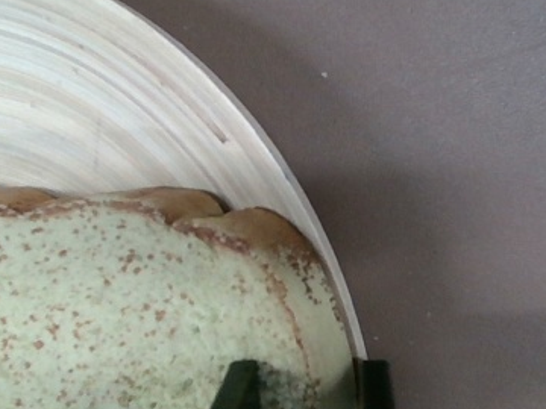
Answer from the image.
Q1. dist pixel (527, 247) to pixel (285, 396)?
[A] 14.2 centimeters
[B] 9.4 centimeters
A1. [B] 9.4 centimeters

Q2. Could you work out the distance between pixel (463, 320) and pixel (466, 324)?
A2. 0.2 centimeters.

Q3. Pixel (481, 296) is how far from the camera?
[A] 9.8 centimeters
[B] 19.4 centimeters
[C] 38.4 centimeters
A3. [B] 19.4 centimeters

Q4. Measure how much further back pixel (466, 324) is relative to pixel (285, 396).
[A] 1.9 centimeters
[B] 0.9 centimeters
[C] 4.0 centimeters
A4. [C] 4.0 centimeters

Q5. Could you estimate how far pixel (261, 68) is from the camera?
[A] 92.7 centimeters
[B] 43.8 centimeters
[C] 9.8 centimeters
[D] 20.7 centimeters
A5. [D] 20.7 centimeters

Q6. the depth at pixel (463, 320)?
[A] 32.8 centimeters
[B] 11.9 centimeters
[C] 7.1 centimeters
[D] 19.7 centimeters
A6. [D] 19.7 centimeters

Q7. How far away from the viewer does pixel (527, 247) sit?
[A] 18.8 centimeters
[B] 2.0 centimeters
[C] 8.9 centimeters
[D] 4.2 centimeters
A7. [A] 18.8 centimeters

